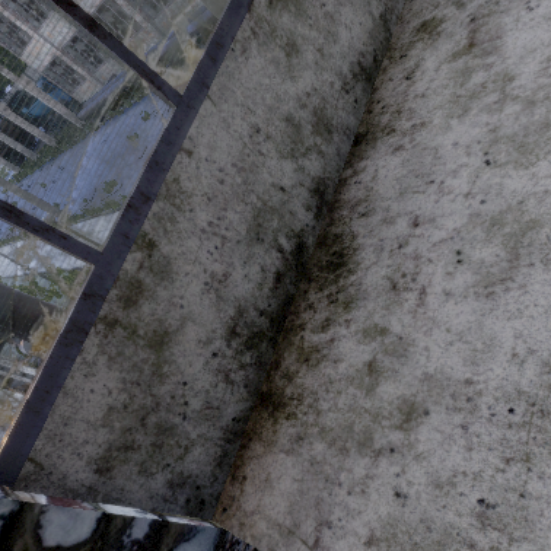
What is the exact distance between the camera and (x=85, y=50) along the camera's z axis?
132ft

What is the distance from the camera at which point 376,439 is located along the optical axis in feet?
5.16

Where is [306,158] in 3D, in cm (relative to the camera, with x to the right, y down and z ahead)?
(17, -58, 242)

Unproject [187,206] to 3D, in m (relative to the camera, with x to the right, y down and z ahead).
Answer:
(-0.34, -0.27, 2.01)

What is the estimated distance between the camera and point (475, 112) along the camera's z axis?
2.02 m

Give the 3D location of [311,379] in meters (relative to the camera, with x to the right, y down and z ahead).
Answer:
(0.16, 0.45, 1.96)

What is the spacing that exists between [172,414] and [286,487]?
0.54m

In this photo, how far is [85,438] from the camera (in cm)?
172

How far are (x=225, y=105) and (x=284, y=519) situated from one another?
1716 mm

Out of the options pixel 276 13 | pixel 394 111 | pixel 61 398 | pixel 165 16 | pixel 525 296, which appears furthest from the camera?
pixel 165 16

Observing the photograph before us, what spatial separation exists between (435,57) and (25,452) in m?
2.51

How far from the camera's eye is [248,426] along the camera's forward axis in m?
2.12

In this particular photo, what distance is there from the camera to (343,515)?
152 centimetres

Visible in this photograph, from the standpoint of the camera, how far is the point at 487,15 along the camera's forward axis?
2.30 m

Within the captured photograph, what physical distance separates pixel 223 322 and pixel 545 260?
1.31 meters

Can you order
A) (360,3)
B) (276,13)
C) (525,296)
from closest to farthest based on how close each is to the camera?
(525,296)
(276,13)
(360,3)

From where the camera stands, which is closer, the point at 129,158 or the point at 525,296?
the point at 525,296

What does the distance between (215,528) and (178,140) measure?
5.15 feet

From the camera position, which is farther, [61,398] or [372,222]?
[372,222]

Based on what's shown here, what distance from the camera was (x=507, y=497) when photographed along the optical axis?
1.16 meters

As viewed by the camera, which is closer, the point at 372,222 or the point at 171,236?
the point at 171,236

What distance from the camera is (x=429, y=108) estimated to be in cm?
228

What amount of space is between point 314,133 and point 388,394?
1.42 metres
